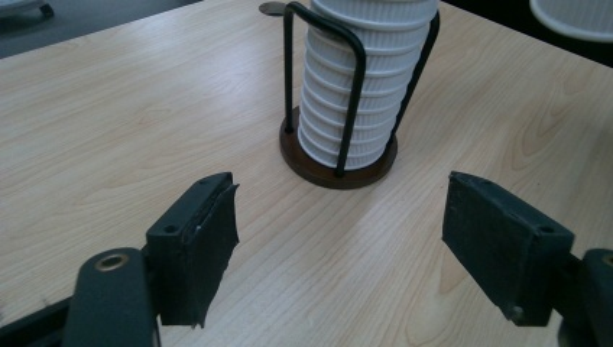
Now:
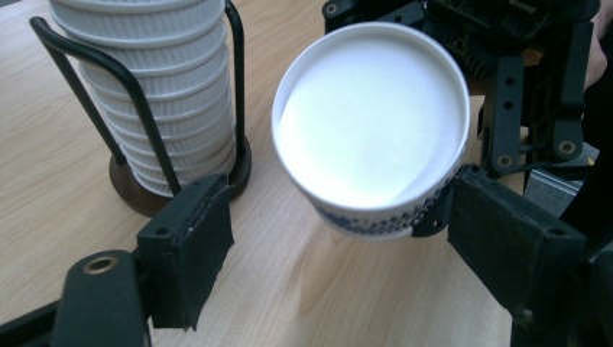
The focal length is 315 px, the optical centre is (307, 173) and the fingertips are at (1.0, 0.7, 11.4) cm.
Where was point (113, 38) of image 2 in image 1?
[361, 19]
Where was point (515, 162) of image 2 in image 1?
out of view
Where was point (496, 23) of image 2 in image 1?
out of view
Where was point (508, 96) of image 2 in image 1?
out of view
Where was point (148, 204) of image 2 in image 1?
[311, 169]
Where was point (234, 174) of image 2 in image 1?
[383, 159]
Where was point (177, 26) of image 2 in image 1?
[411, 15]
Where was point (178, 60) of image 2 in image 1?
[398, 43]
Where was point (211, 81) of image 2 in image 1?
[404, 70]
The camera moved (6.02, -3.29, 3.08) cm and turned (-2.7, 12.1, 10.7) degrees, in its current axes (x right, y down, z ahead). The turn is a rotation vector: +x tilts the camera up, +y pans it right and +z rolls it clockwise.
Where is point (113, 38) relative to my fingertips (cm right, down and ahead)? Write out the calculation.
In image 1: (361, 19)
Lens distortion: small
Corrected for the turn = (361, 19) rotated by (2.7, -12.1, -10.7) degrees = (263, 0)
Disparity in x = 263 − 113 = 150 px
Pixels from centre = 263 − 307 = -44 px
Depth = (focal length × move right − pixels from centre × move ahead) ÷ disparity = (315 × 6.02 − (-44) × 3.08) ÷ 150 = (1896.3 − (-135.52)) ÷ 150 = 2031.82 ÷ 150 = 13.5 cm
Right of the camera = (x − centre x) × depth ÷ focal length = (113 − 307) × 13.5 ÷ 315 = -8.3 cm
Down from the camera = (y − centre y) × depth ÷ focal length = (38 − 173) × 13.5 ÷ 315 = -5.8 cm
Offset = (right, down, depth) − fingertips = (-8.3, -5.8, 13.5) − (1.0, 0.7, 11.4) = (-9.3, -6.5, 2.1) cm
Between the fingers? no
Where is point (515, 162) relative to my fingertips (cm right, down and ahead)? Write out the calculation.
In image 1: out of view, so can't triangulate
Estimated depth ≈ 12.6 cm
Right of the camera = (x − centre x) × depth ÷ focal length = (515 − 307) × 12.6 ÷ 315 = 8.3 cm
Down from the camera = (y − centre y) × depth ÷ focal length = (162 − 173) × 12.6 ÷ 315 = -0.4 cm
Offset = (right, down, depth) − fingertips = (8.3, -0.4, 12.6) − (1.0, 0.7, 11.4) = (7.3, -1.1, 1.2) cm
Between the fingers? no
